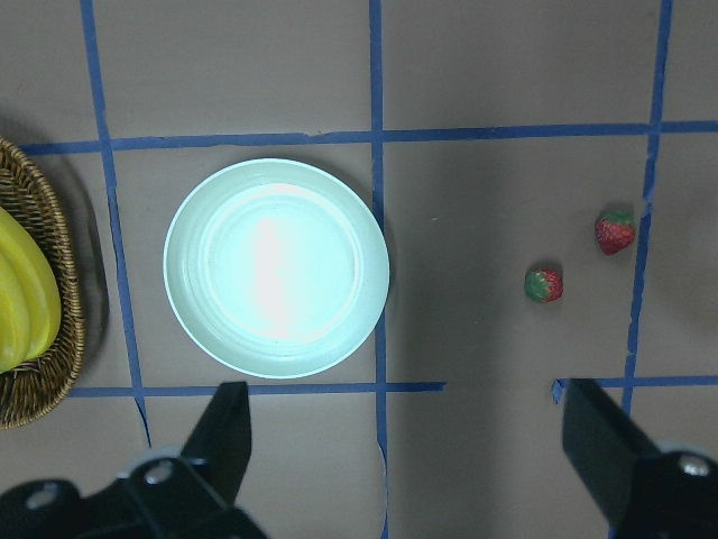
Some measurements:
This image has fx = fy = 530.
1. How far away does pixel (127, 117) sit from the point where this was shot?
It's roughly 44.8 centimetres from the lens.
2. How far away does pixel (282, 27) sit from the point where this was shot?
It's roughly 43.0 centimetres from the lens.
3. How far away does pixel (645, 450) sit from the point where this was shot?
It's roughly 10.9 centimetres from the lens.
